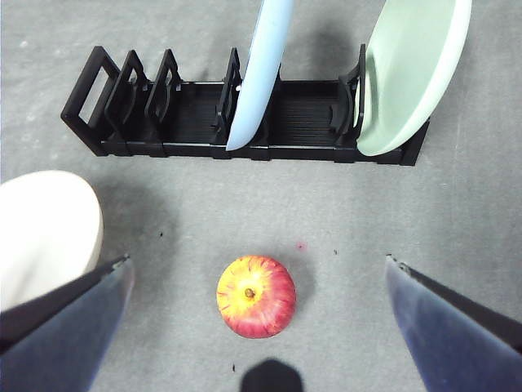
To point right at the apple at (254, 296), the image-frame shift for the gripper is down.
To line the gripper up with the apple at (254, 296), it needs to move one centimetre left.
For alignment with the rack at (196, 122), the direction of travel is left.
Measured along the approach axis, the fingertips are short of the rack at (196, 122) by thirty-seven centimetres.
From where the picture was taken, the apple at (254, 296) is about thirty-one centimetres away.
